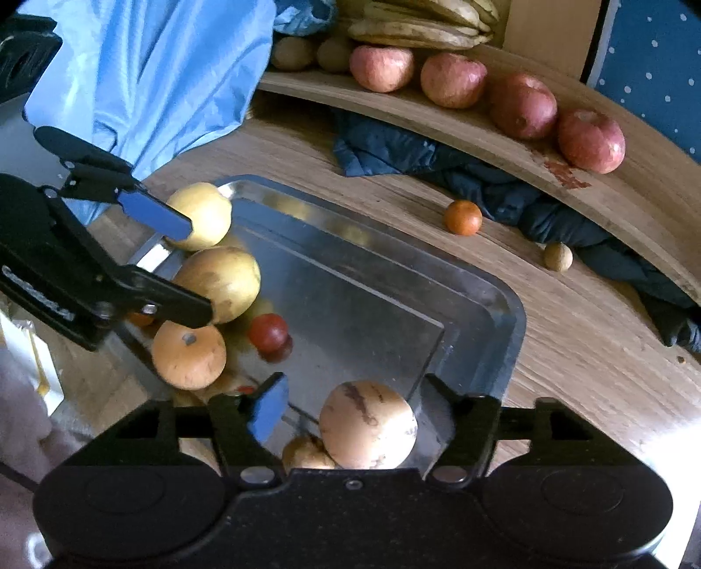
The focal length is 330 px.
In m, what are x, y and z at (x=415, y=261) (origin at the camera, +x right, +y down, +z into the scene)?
(0.045, -0.031, 0.243)

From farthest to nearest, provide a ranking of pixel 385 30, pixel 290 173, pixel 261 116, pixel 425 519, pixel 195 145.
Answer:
pixel 261 116, pixel 195 145, pixel 290 173, pixel 385 30, pixel 425 519

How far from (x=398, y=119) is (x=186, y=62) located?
25.9 cm

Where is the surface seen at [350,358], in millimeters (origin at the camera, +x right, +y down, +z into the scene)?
(-3, 37, 210)

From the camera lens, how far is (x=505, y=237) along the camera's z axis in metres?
0.27

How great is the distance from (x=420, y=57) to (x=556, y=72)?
0.14 meters

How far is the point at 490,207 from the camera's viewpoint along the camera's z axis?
0.27 m

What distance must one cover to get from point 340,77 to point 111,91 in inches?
10.08

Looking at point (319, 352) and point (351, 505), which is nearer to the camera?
point (351, 505)

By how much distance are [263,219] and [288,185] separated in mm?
38

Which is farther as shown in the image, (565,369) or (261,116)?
(261,116)

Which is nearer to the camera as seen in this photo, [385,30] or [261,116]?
[385,30]

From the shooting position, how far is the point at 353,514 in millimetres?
46

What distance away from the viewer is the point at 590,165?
0.21 meters

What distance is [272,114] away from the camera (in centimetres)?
38.8

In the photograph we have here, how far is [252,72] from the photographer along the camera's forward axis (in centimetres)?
30.7

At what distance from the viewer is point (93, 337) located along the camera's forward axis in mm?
103

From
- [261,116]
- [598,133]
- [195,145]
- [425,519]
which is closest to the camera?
[425,519]

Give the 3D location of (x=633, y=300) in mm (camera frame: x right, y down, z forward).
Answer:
(268, -1, 231)

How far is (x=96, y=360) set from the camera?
7.85 inches

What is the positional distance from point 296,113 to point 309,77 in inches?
2.98

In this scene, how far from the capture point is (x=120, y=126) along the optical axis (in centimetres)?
24.2

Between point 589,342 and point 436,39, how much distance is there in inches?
11.33
